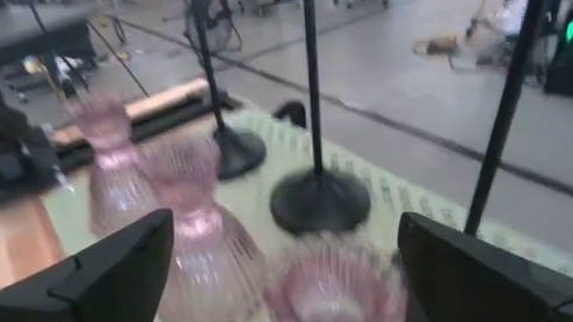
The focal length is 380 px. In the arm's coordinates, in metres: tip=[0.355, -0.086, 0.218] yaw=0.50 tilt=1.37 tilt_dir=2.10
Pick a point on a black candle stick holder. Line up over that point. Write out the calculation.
Black candle stick holder: at (319, 200)
Where the gripper would land: (292, 260)
Offset right in the image ≈ 0.022 m
Offset up in the image ≈ 0.109 m
Image right, in the arm's axes = (cos(yaw), sin(yaw)) = (cos(0.50), sin(0.50)) = (0.878, 0.479)
Image up, in the arm's axes = (-sin(yaw), cos(yaw)) = (-0.479, 0.878)
Move = offset right × image right + offset up × image up = 0.022 × (0.878, 0.479) + 0.109 × (-0.479, 0.878) = (-0.033, 0.106) m
Goal = tip + move = (0.355, -0.086) + (-0.033, 0.106) = (0.322, 0.020) m
Distance to move = √((-0.033)² + 0.106²) = 0.111 m
Lined up to begin with (within 0.02 m)? 0.111 ≥ 0.02, so no
